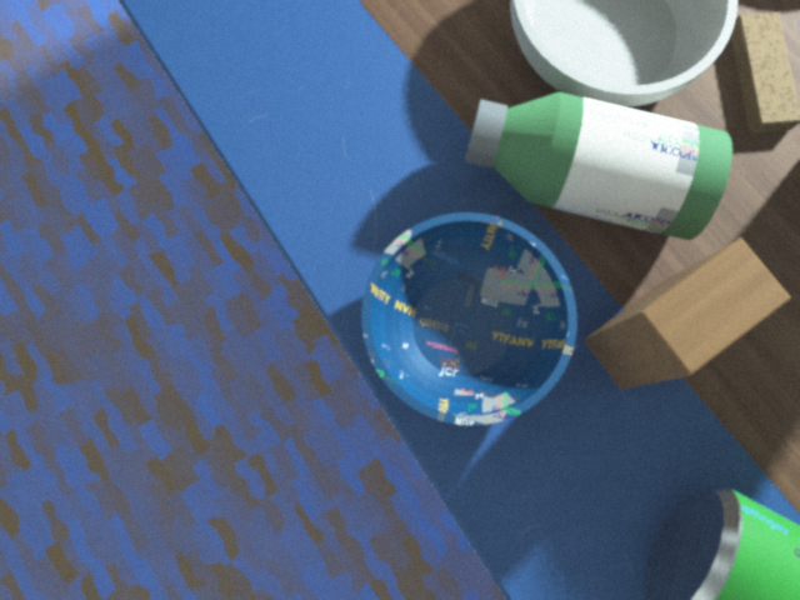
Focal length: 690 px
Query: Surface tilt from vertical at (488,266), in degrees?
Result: Approx. 46°.
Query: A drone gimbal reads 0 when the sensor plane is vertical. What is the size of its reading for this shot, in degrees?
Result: Approx. 79°.
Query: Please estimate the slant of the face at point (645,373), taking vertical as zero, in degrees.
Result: Approx. 0°.
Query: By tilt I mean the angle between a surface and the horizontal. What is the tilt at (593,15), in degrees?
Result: Approx. 0°.
